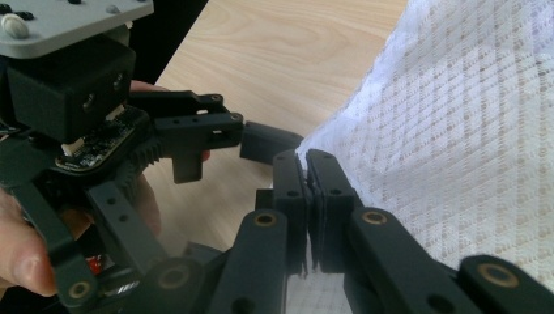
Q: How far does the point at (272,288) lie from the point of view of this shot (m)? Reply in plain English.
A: It's roughly 0.057 m from the lens.
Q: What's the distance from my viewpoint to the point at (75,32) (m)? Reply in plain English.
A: About 0.075 m.
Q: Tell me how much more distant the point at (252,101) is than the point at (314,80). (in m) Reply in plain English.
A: Roughly 0.033 m farther from the camera.
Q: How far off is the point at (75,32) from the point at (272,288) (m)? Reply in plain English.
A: My estimate is 0.081 m.
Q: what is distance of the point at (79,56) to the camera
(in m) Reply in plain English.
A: That's 0.084 m.
